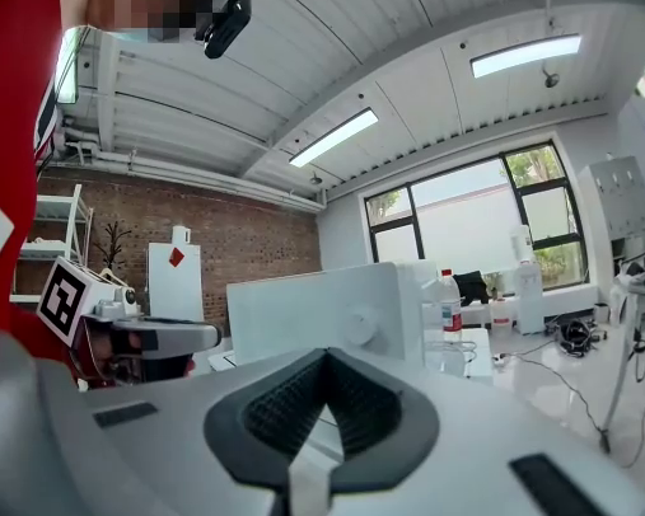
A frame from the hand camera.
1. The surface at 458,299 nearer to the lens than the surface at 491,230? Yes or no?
yes
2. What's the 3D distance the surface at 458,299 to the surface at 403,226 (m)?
2.96
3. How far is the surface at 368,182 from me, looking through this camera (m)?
3.29
